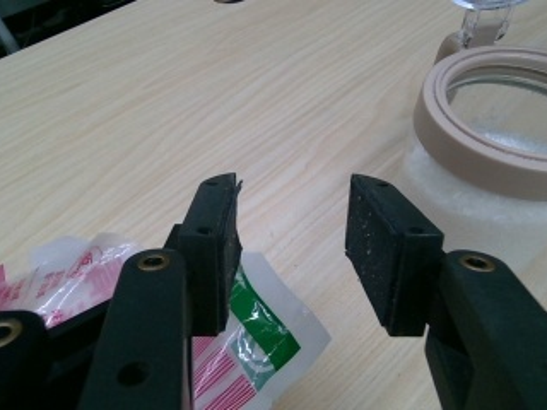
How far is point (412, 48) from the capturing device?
0.338m

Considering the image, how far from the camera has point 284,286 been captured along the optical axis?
0.461 ft

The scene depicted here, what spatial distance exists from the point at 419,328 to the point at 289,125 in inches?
8.76

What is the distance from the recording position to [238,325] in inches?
5.44

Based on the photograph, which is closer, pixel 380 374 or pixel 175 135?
pixel 380 374

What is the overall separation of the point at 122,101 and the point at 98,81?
4.7 cm

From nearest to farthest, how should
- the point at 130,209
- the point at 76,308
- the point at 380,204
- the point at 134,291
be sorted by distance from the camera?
1. the point at 134,291
2. the point at 380,204
3. the point at 76,308
4. the point at 130,209

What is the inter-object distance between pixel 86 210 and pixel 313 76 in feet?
0.698

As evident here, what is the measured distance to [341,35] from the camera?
1.184ft

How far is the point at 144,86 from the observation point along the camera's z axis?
333mm

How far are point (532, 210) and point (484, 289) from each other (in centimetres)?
9.8

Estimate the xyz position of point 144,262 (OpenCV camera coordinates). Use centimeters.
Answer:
(-2.6, 1.1, 7.3)

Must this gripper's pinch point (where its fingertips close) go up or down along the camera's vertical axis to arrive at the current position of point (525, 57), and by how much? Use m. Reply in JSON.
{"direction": "up", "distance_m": 0.074}

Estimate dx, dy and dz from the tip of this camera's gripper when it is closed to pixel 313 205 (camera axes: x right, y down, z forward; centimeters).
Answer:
(1.8, -0.7, 12.5)

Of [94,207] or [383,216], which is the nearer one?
[383,216]

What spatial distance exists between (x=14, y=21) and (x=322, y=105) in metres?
1.749

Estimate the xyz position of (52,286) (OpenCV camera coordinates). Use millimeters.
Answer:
(-103, 38, 169)

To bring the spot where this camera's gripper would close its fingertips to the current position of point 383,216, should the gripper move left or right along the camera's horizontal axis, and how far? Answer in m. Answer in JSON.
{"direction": "right", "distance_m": 0.017}

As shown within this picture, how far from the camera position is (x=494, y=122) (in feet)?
0.599

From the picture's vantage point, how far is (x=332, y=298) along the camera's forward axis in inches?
7.88

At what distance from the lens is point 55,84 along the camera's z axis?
13.64 inches

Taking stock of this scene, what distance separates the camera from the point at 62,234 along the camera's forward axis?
0.239 meters

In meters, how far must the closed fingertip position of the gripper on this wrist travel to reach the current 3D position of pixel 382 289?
0.035

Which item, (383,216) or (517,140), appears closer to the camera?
(383,216)

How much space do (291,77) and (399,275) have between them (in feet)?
0.906

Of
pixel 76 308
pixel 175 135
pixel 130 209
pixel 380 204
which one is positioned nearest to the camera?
pixel 380 204

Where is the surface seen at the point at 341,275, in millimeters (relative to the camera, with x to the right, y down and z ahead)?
(38, 40, 208)
